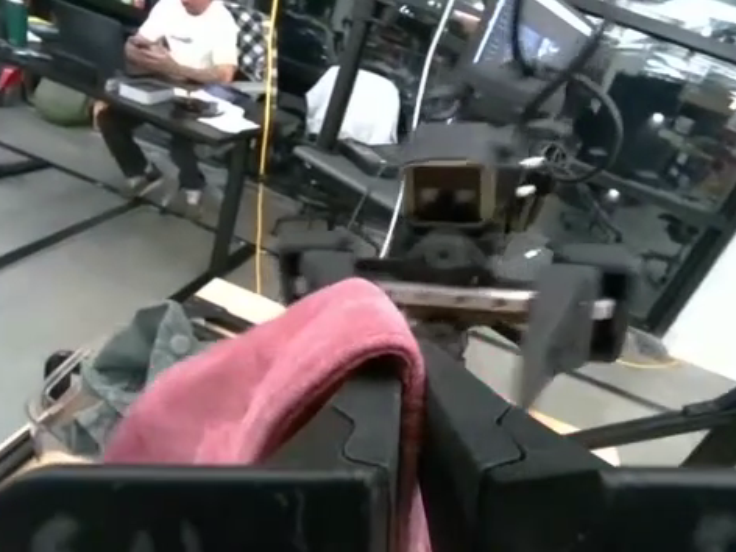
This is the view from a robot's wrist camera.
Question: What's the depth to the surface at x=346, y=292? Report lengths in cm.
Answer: 10.4

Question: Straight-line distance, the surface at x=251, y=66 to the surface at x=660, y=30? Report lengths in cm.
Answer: 236.9

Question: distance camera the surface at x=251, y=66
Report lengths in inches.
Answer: 111.0

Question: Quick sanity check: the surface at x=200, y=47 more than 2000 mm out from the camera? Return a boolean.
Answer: true

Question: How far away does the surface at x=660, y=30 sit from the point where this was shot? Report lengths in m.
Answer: 2.946

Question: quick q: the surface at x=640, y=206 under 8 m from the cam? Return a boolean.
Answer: true

